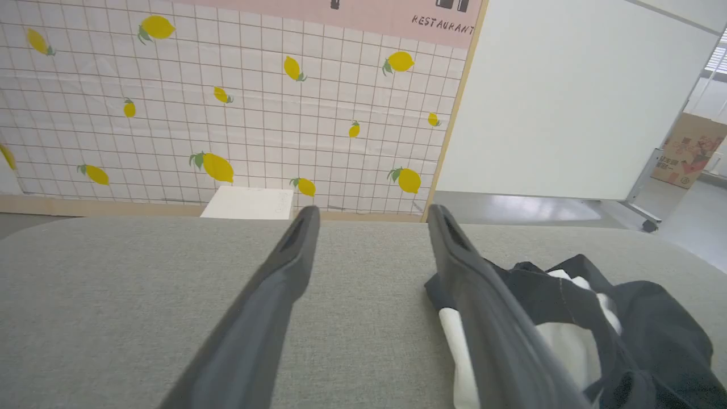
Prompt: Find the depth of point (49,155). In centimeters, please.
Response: 73.5

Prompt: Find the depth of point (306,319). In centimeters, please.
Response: 24.4

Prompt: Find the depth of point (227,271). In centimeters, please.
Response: 28.5

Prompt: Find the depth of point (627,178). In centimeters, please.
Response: 132.9

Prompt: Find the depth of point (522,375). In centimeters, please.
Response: 5.4

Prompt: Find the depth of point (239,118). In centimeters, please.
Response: 76.6

